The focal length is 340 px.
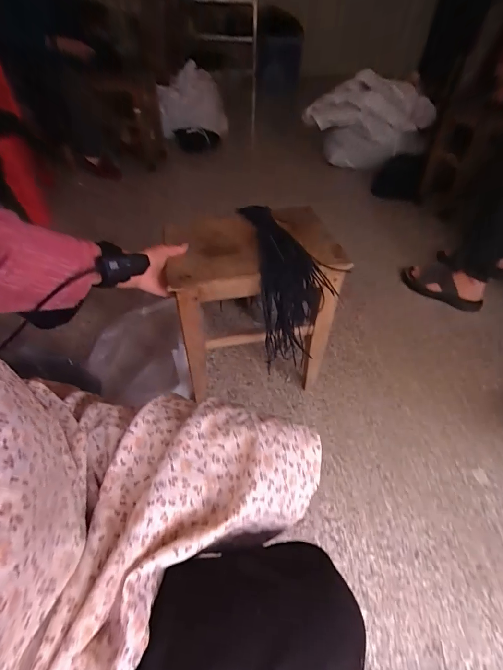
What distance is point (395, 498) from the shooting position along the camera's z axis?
717 mm

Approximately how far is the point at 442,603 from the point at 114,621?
606 millimetres

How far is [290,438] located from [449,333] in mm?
860

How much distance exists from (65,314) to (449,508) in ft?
3.67

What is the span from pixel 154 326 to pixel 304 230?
1.819 ft

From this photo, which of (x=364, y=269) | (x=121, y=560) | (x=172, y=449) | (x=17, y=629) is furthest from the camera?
(x=364, y=269)

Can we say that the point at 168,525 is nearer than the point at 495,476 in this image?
Yes

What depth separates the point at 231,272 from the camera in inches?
22.95

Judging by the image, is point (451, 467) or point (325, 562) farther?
point (451, 467)

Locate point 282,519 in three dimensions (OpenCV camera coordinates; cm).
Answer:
(3.1, 18.3, 33.8)

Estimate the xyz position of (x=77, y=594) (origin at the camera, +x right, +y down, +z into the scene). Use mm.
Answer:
(-126, 188, 247)

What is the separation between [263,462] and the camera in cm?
31.8

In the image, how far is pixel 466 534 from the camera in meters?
0.67

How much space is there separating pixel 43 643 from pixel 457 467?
808 mm

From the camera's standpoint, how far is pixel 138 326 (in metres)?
1.05

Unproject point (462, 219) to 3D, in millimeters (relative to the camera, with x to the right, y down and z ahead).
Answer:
(803, -440, 1302)

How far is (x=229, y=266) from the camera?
0.59 meters

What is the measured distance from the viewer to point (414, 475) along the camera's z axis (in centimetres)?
74.9

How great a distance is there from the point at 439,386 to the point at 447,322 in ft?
0.76

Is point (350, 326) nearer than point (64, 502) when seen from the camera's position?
No

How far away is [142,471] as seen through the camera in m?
0.32

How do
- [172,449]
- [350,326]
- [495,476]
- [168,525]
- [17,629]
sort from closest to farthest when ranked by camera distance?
[17,629] < [168,525] < [172,449] < [495,476] < [350,326]

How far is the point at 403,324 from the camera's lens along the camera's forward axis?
1039mm
